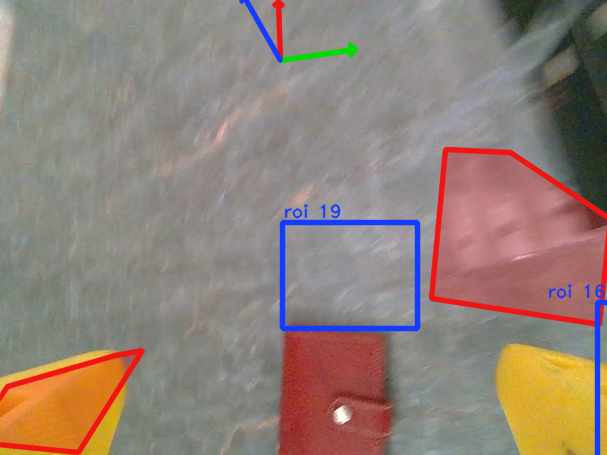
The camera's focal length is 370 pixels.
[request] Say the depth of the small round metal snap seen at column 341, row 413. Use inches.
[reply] approximately 9.9 inches
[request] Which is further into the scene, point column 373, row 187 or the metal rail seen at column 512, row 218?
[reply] point column 373, row 187
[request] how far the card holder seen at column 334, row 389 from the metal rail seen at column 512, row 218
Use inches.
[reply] approximately 6.4 inches
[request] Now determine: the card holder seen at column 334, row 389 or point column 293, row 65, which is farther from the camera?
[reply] point column 293, row 65
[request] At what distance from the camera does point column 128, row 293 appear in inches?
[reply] approximately 15.0 inches
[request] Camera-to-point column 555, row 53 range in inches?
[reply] approximately 6.9 inches
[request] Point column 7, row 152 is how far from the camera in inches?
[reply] approximately 21.3 inches
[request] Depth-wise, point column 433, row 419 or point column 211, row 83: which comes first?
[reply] point column 433, row 419
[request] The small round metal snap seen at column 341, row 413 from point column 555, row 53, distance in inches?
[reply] approximately 9.6 inches
